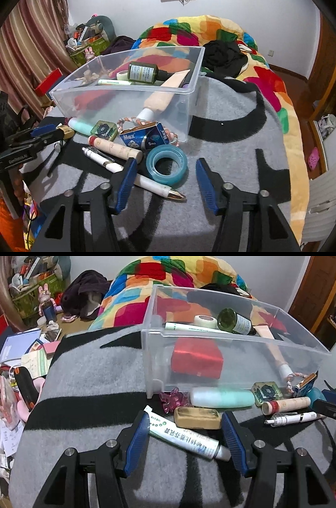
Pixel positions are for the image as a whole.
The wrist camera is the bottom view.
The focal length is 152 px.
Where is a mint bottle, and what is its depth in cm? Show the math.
Pixel: (223, 398)
Edge pixels: (222, 387), (222, 408)
Span in pixels = 408 - 387 = 21 px
True span ≈ 2.1 cm
Distance from the camera = focal length * true span / span in pixels = 152 * 2.1 / 21 = 15.2 cm
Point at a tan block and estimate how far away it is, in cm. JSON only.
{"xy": [198, 415], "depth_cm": 12.0}
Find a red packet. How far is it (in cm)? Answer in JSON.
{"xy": [197, 359], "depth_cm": 12.6}
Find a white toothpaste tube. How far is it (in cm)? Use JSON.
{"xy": [186, 437], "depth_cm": 11.4}
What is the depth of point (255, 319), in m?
0.270
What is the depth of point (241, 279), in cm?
84.7
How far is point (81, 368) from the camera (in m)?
0.158
